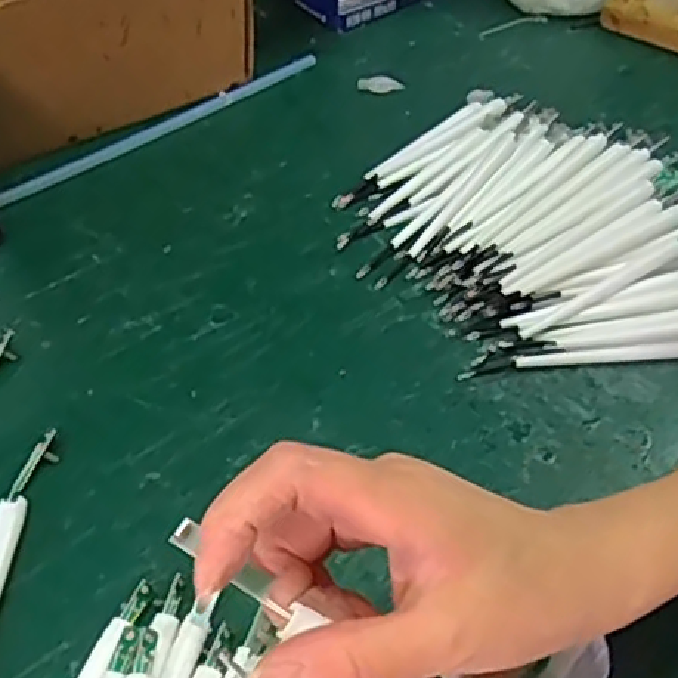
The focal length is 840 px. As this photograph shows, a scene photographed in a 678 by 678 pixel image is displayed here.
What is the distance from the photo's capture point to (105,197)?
0.530 m

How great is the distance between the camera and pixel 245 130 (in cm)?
58.1

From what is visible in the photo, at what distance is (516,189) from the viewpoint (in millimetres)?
513

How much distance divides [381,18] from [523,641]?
22.02 inches

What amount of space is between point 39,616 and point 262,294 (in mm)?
203

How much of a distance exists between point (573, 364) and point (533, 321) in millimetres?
33

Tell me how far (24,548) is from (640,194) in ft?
1.238

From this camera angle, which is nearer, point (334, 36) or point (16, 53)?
point (16, 53)

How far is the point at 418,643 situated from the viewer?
22.9 cm

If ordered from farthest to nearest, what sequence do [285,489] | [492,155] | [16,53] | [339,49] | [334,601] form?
[339,49] → [492,155] → [16,53] → [334,601] → [285,489]

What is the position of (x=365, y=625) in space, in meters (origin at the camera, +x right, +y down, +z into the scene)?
(0.008, 0.079, 0.230)

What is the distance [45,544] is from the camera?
0.379 meters

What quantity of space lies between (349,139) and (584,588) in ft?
1.289

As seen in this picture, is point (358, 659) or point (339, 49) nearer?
point (358, 659)

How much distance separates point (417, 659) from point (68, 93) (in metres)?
0.424

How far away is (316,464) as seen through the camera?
226 mm

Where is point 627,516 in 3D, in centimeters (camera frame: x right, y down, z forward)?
(9.7, 6.0, 27.5)

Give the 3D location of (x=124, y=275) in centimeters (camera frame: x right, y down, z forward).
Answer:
(-12.1, -3.6, 48.7)

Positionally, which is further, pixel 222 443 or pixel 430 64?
pixel 430 64

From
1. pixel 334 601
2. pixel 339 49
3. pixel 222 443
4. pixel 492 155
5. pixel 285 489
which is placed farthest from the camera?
pixel 339 49

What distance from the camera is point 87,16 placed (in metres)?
0.486

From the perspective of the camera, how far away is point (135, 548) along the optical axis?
1.241 ft

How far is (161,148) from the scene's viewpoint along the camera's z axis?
562 mm
